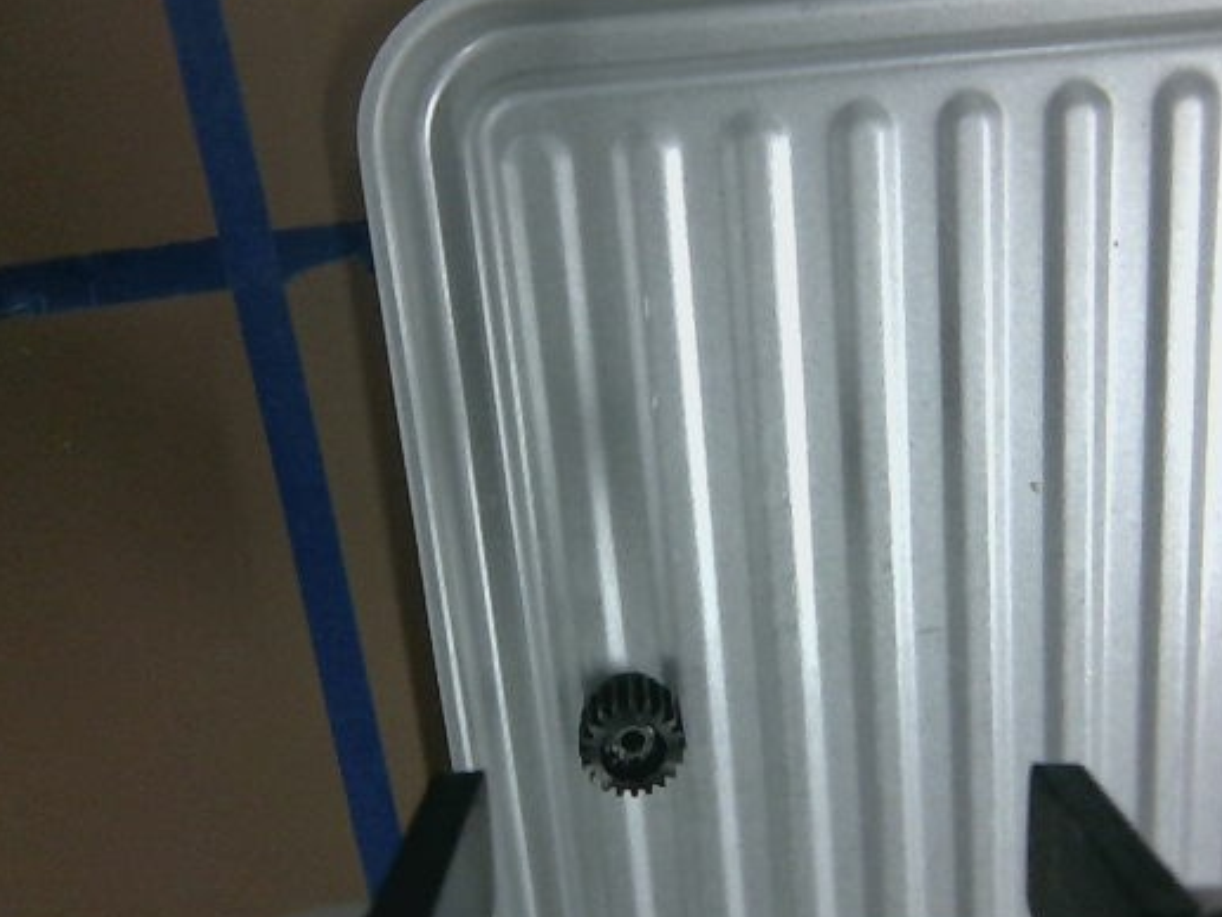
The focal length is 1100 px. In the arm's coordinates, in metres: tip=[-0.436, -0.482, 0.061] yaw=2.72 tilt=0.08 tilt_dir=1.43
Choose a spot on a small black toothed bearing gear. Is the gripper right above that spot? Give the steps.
Small black toothed bearing gear: at (629, 722)
Where the gripper would land: (723, 630)
Gap right in the image ~ -0.020 m
Gap up in the image ~ -0.014 m
Image right, in the arm's axes = (cos(yaw), sin(yaw)) = (cos(2.72), sin(2.72)) = (-0.912, 0.409)
Image up, in the arm's axes = (-sin(yaw), cos(yaw)) = (-0.409, -0.912)
Move = gap right * image right + gap up * image up = -0.020 * (-0.912, 0.409) + (-0.014) * (-0.409, -0.912) = (0.024, 0.005) m
Goal = tip + move = (-0.436, -0.482) + (0.024, 0.005) = (-0.412, -0.477) m
Length of the move = sqrt(0.024**2 + 0.005**2) = 0.025 m
Lined up (within 0.02 m)? 0.025 >= 0.02, so no
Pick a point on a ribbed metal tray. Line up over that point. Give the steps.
Ribbed metal tray: at (882, 310)
Where the gripper would land: (723, 630)
Gap right in the image ~ 0.031 m
Gap up in the image ~ 0.067 m
Image right, in the arm's axes = (cos(yaw), sin(yaw)) = (cos(2.72), sin(2.72)) = (-0.912, 0.409)
Image up, in the arm's axes = (-sin(yaw), cos(yaw)) = (-0.409, -0.912)
Move = gap right * image right + gap up * image up = 0.031 * (-0.912, 0.409) + 0.067 * (-0.409, -0.912) = (-0.056, -0.048) m
Goal = tip + move = (-0.436, -0.482) + (-0.056, -0.048) = (-0.492, -0.530) m
Length of the move = sqrt((-0.056)**2 + (-0.048)**2) = 0.074 m
Already lined up (within 0.02 m)? 0.074 >= 0.02, so no
